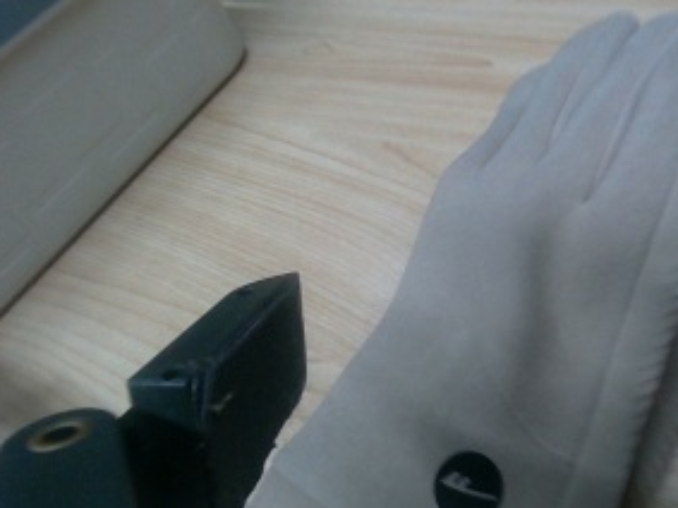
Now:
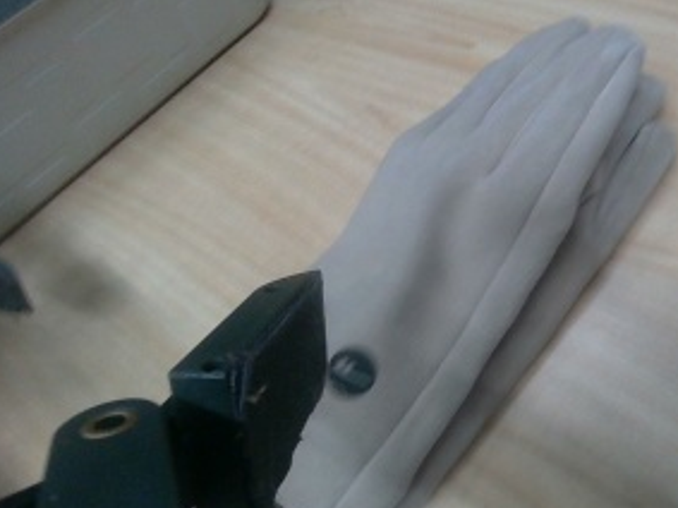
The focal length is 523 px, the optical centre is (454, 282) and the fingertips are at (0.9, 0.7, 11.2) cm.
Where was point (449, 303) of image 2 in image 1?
[567, 372]
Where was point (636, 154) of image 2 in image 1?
out of view
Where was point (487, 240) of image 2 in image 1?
[604, 279]
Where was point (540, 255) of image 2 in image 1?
[674, 291]
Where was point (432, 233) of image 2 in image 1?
[528, 281]
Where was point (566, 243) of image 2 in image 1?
out of view
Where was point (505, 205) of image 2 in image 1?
[619, 234]
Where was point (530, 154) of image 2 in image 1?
[639, 166]
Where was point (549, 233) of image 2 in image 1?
out of view
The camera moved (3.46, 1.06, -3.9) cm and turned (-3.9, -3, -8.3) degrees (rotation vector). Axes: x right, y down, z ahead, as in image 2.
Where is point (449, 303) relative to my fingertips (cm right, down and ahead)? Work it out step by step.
In image 1: (567, 372)
Lens distortion: small
Corrected for the turn = (567, 372) rotated by (3.9, 3, 8.3) degrees = (583, 354)
Parallax in x = 583 - 449 = 134 px
Pixels from centre = 583 - 454 = 129 px
Depth = (focal length × move right - pixels from centre × move ahead) / parallax = (523 × 3.46 - 129 × (-3.9)) / 134 = (1809.58 - (-503.1)) / 134 = 2312.68 / 134 = 17.3 cm
Right of the camera = (x - centre x) × depth / focal length = (449 - 454) × 17.3 / 523 = -0.2 cm
Down from the camera = (y - centre y) × depth / focal length = (303 - 282) × 17.3 / 523 = 0.7 cm
Offset = (right, down, depth) - fingertips = (-0.2, 0.7, 17.3) - (0.9, 0.7, 11.2) = (-1.1, 0.0, 6.1) cm
Is that point where the fingertips would close? no
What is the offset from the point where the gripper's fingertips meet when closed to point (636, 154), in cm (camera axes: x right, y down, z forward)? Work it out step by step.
In image 1: out of view, so can't triangulate
Depth ≈ 19.5 cm
Right of the camera = (x - centre x) × depth / focal length = (636 - 454) × 19.5 / 523 = 6.8 cm
Down from the camera = (y - centre y) × depth / focal length = (154 - 282) × 19.5 / 523 = -4.8 cm
Offset = (right, down, depth) - fingertips = (6.8, -4.8, 19.5) - (0.9, 0.7, 11.2) = (5.9, -5.5, 8.3) cm
Is that point where the fingertips would close? no
